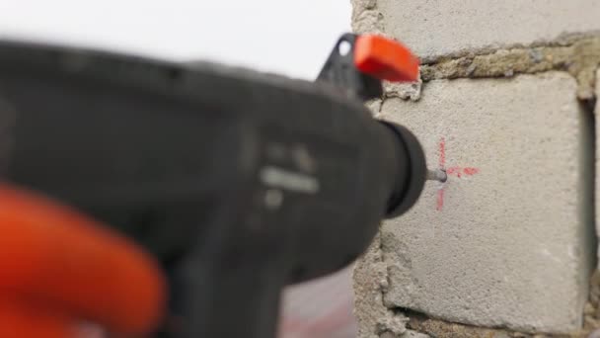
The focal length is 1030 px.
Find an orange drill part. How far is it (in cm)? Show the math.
Pixel: (385, 59)
Endpoints: (354, 46), (417, 72)
Apparent size = √((417 - 354)² + (72 - 46)²) = 68 px
Real size ≈ 4.2 cm
Distance = focal length · real size / apparent size = 1030 · 4.2 / 68 = 63.6 cm
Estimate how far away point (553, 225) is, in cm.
69.2
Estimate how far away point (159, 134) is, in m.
0.507
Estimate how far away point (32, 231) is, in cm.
46.4
